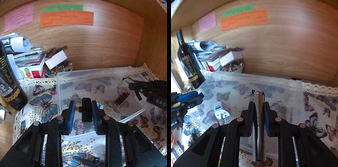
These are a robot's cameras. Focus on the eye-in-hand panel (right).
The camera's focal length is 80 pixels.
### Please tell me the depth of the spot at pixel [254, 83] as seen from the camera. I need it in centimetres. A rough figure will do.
28 cm

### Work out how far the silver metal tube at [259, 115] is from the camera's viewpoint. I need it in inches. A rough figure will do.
4 in

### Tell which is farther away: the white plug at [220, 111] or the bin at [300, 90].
the bin

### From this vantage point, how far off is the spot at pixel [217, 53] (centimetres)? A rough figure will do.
28 cm

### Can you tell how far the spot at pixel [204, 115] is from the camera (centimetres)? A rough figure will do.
19 cm

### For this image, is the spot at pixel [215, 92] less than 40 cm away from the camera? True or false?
true

